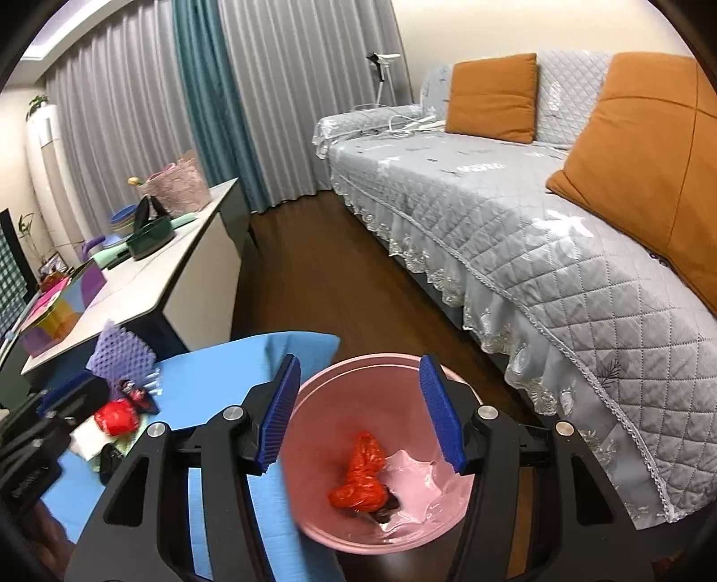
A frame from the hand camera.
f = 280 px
Question: Which one's nearer, the spot at (x=200, y=138) or the spot at (x=361, y=453)?
Answer: spot at (x=361, y=453)

Question: Is the spot at (x=160, y=100) more distant from the camera than 300 cm? (Y/N)
Answer: N

Question: how far away is the spot at (x=269, y=282) from the camera in this shot
Measure in cm. Just the number.
Answer: 112.5

